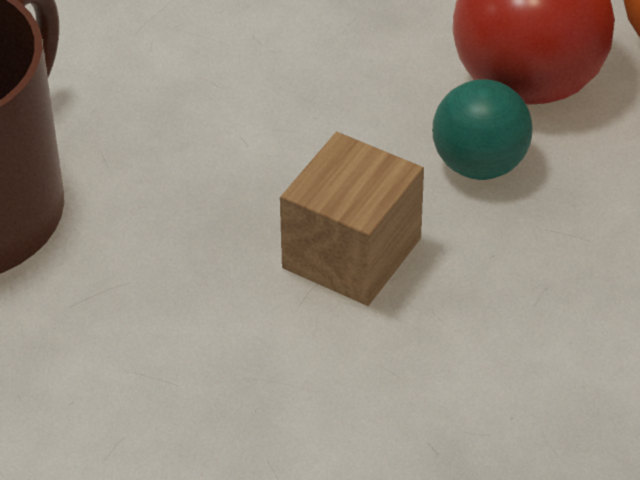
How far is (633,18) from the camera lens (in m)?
0.896

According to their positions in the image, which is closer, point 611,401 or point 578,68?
point 611,401

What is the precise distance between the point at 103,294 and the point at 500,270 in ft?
0.538

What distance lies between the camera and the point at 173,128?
0.896 meters

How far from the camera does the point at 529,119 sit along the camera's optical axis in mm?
855

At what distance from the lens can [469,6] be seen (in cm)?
87.4

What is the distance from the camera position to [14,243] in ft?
2.726

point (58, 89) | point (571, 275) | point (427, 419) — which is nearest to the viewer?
point (427, 419)

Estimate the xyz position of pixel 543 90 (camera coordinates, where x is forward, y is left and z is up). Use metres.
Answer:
(0.874, -0.097, 0.065)

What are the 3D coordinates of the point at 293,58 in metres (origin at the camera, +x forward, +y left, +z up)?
(0.927, 0.012, 0.083)

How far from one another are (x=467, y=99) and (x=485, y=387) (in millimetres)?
128

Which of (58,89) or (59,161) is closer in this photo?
(59,161)

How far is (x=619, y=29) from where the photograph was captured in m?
0.939

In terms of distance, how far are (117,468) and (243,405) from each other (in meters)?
0.056

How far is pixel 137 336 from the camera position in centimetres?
81.4

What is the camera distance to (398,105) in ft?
2.969

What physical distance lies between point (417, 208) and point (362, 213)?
0.038 meters
